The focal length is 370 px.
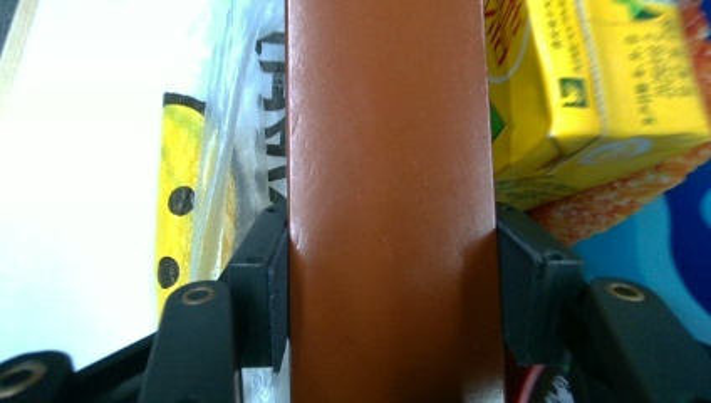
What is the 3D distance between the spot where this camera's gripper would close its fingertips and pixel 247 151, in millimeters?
71

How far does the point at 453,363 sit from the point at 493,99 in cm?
6.0

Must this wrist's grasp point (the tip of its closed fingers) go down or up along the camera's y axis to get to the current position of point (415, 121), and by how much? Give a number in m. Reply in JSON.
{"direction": "up", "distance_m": 0.024}

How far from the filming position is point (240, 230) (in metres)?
0.140

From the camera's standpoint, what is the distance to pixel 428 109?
0.081m

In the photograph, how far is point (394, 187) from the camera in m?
0.080

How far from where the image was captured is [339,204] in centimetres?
8.0

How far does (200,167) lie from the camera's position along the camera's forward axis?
0.455ft

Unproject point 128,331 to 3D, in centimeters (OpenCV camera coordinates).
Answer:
(-9.4, 5.4, 15.0)

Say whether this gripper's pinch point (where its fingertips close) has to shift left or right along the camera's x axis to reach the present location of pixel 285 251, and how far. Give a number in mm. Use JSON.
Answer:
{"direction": "left", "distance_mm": 24}

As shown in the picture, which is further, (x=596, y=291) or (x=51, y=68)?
(x=51, y=68)

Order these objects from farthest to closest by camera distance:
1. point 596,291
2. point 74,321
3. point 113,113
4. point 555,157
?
point 113,113 → point 74,321 → point 555,157 → point 596,291

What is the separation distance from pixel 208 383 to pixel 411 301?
0.045 metres

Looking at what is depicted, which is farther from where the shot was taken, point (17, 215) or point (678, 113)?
point (17, 215)

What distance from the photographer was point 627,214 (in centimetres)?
10.9

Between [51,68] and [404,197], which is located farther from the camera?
[51,68]

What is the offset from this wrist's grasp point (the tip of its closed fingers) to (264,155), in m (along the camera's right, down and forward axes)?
(-0.047, -0.026, 0.041)

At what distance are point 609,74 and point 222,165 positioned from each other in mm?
124

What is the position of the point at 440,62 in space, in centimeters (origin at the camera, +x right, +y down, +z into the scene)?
(1.9, -3.1, 8.2)

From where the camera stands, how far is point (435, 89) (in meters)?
0.082

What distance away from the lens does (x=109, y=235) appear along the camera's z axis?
0.158 m

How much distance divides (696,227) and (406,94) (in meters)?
0.083

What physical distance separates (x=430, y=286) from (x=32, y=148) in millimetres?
187

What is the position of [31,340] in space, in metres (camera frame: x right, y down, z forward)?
(-0.130, 0.055, 0.145)

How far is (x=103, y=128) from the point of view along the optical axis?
169 mm

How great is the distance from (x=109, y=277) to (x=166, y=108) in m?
0.076

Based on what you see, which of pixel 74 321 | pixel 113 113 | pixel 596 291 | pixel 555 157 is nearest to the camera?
pixel 596 291
